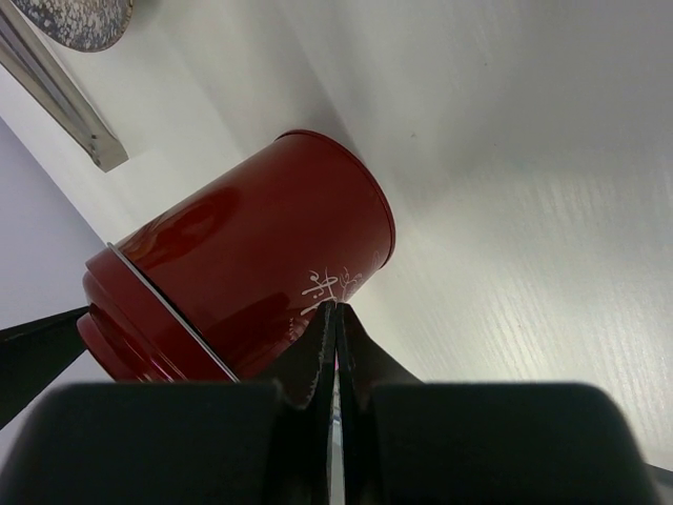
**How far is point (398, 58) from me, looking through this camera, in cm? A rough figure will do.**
~14 cm

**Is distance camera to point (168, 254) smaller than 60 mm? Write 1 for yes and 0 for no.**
0

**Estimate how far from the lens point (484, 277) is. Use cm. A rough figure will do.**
~18 cm

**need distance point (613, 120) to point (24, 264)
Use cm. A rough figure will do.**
~85 cm

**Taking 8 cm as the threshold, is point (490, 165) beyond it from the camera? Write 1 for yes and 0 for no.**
1

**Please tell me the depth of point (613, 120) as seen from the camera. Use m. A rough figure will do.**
~0.11 m

